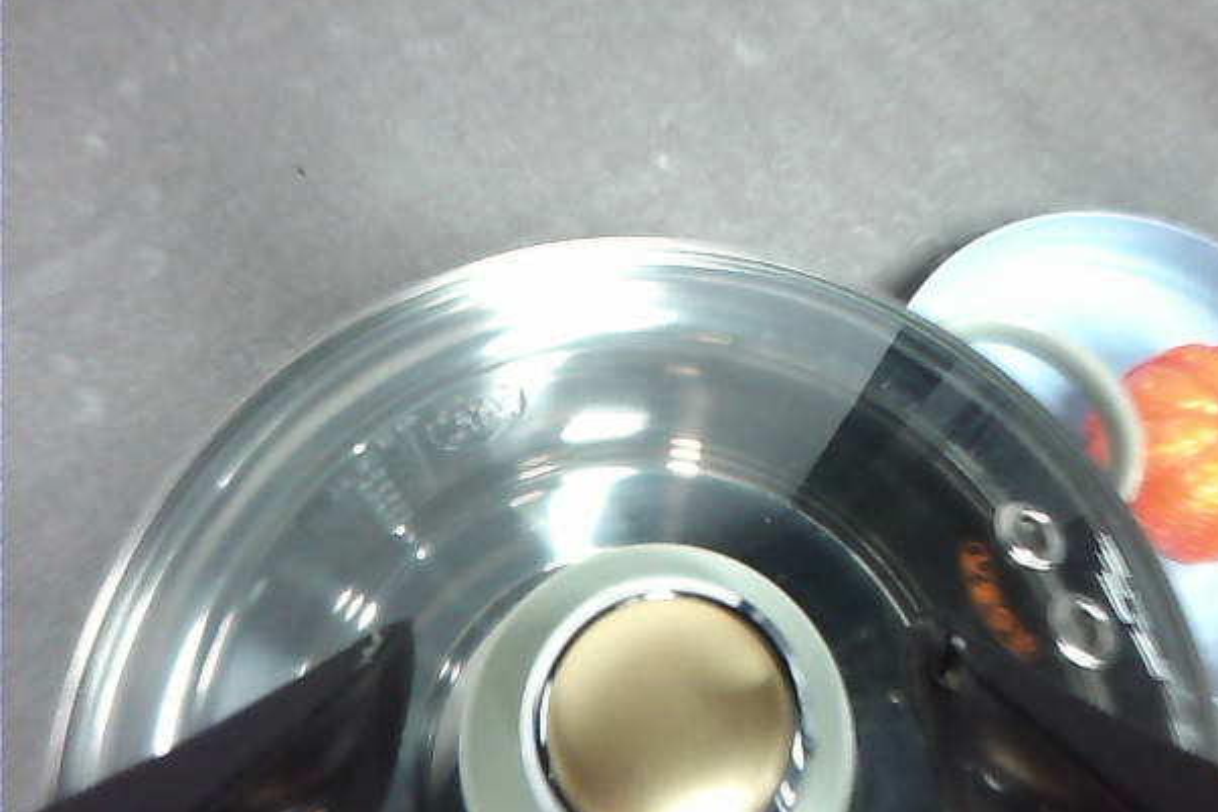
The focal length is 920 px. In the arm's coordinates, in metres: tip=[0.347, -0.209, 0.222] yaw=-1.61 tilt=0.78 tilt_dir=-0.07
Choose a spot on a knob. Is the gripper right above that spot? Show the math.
Knob: at (668, 734)
Spot straight below the gripper: (660, 663)
Offset right in the image ≈ 0.001 m
Offset up in the image ≈ -0.011 m
Image right, in the arm's axes = (cos(yaw), sin(yaw)) = (cos(-1.61), sin(-1.61)) = (-0.039, -0.999)
Image up, in the arm's axes = (-sin(yaw), cos(yaw)) = (0.999, -0.039)
Move = offset right × image right + offset up × image up = 0.001 × (-0.039, -0.999) + (-0.011) × (0.999, -0.039) = (-0.011, -0.001) m
Goal = tip + move = (0.347, -0.209) + (-0.011, -0.001) = (0.336, -0.210) m
Length of the move = √((-0.011)² + (-0.001)²) = 0.011 m
Lined up (within 0.02 m)? 0.011 < 0.02, so yes
